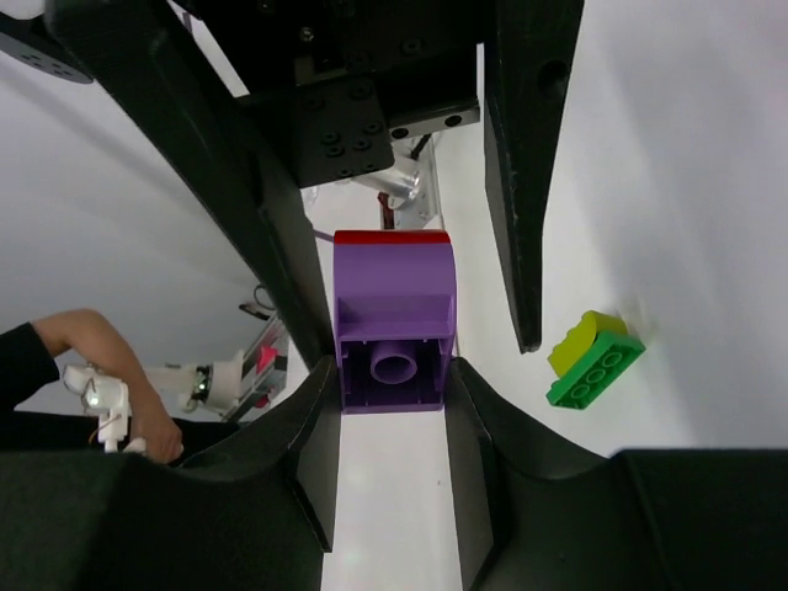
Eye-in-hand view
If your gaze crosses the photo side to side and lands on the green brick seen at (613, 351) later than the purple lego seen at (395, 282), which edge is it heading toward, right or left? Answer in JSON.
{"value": "right"}
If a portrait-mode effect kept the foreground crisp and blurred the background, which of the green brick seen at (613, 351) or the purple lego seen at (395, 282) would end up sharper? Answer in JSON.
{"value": "the purple lego"}
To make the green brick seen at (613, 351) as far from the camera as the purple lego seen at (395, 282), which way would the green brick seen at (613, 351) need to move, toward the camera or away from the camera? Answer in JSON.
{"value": "toward the camera"}
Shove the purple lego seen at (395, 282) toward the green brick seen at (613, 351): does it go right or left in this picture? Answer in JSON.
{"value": "right"}
